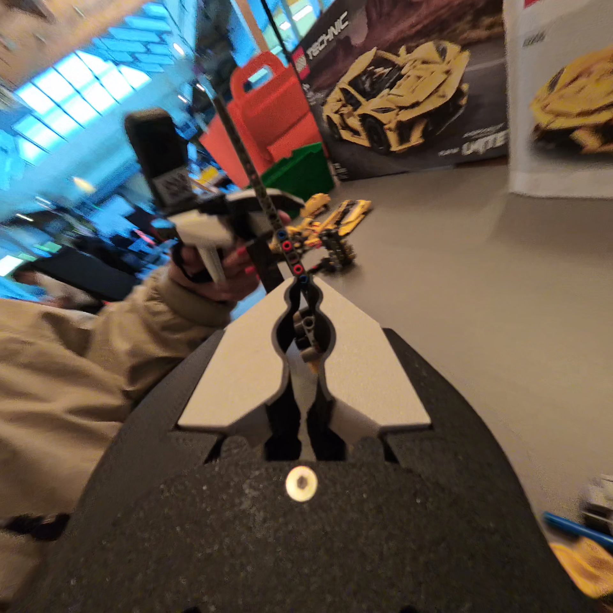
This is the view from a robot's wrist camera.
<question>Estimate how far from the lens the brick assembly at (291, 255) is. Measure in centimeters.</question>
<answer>14.5</answer>
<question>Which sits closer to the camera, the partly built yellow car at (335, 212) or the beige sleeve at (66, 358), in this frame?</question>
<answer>beige sleeve</answer>
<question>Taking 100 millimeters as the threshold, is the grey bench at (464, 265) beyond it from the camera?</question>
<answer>yes</answer>
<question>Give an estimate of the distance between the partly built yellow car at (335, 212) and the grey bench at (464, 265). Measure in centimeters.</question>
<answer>29.3</answer>
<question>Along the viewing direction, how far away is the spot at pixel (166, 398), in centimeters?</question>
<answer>7.1</answer>
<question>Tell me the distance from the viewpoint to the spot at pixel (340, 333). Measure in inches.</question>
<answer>3.7</answer>
